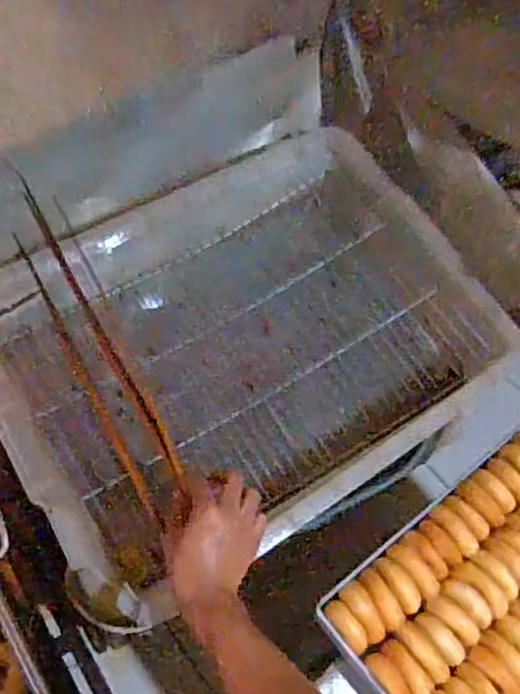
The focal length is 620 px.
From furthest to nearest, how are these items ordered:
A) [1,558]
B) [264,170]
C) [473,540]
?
[264,170] > [473,540] > [1,558]

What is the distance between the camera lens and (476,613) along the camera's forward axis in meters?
0.74

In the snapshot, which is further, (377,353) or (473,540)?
(377,353)

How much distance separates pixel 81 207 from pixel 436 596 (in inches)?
27.88

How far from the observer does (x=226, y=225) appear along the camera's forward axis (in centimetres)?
99.9

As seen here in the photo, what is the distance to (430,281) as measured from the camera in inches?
37.67

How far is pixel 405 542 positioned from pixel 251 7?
2.510 ft

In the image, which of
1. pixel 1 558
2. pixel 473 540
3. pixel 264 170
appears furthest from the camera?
pixel 264 170

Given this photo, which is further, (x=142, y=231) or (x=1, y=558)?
(x=142, y=231)

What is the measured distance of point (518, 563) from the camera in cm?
78.5

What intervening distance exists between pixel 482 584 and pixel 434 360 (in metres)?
0.32

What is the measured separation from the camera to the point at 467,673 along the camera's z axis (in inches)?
27.79

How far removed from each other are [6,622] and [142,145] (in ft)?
2.18

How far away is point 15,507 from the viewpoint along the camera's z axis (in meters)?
0.67

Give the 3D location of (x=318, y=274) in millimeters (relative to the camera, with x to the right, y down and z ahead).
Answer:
(91, -114, 994)

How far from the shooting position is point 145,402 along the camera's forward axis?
0.75 metres

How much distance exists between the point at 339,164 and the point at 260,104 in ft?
0.51

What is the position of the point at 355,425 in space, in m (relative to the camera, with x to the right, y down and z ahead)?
(0.138, 0.115, 0.908)

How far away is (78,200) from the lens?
0.89 meters

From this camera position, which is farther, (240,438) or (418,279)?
(418,279)

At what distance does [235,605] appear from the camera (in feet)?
2.01

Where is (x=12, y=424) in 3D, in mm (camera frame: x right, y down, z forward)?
(-298, 94, 724)

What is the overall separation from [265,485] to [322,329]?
27.3cm
